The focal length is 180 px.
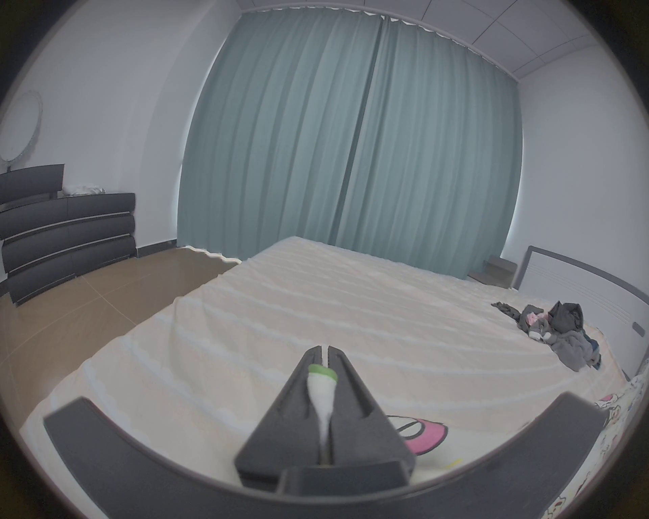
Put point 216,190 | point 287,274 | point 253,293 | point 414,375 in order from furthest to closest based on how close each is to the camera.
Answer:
point 216,190 > point 287,274 > point 253,293 > point 414,375

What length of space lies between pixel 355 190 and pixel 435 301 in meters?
0.994

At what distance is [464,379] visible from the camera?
221 millimetres

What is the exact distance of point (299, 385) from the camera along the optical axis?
63 millimetres

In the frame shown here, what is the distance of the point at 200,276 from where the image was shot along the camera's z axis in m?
1.198

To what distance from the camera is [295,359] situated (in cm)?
23.4

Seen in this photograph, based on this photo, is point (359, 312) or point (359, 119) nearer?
point (359, 312)

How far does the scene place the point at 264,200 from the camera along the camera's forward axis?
1369 millimetres

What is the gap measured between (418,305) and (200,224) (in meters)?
1.873

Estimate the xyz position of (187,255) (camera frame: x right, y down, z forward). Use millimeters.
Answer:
(-1359, -36, 1461)

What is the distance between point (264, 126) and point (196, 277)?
1339 mm

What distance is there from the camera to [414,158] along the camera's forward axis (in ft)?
3.796

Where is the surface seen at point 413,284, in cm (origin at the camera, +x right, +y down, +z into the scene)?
(38.5, 10.8, 70.1)

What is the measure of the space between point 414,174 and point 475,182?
24.37 inches

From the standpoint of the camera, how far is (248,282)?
42.6 centimetres

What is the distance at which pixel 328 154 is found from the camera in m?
1.201

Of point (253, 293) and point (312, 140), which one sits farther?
point (312, 140)

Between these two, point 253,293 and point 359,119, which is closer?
point 253,293

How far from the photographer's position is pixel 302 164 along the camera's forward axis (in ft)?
4.084

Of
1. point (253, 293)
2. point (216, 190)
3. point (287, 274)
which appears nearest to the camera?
point (253, 293)

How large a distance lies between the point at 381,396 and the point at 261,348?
0.601 feet

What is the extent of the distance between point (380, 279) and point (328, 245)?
48.9 centimetres

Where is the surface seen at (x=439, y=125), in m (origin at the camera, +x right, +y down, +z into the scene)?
(0.962, -1.121, 1.062)
